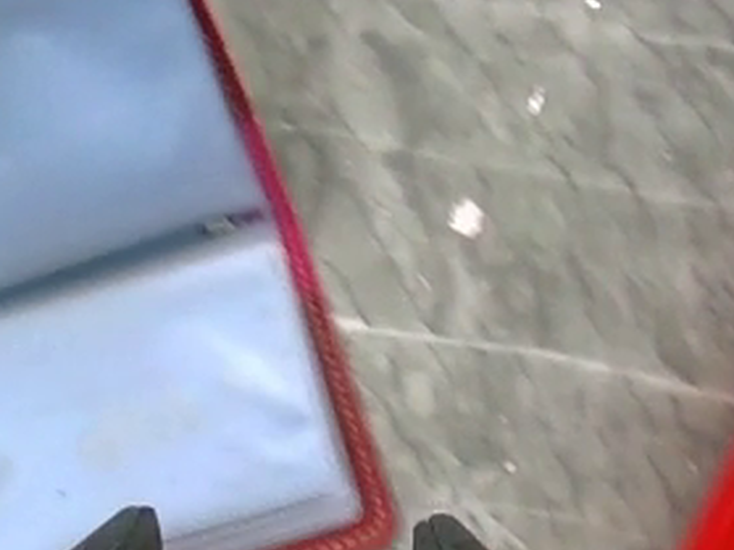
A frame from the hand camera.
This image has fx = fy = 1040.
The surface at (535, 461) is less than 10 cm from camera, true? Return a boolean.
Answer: False
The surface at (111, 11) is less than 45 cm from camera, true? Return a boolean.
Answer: True
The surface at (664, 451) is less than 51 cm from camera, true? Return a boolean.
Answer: True
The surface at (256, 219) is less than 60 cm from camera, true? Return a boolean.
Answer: True
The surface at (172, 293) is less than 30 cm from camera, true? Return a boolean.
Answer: True
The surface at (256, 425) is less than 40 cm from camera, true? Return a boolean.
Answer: True
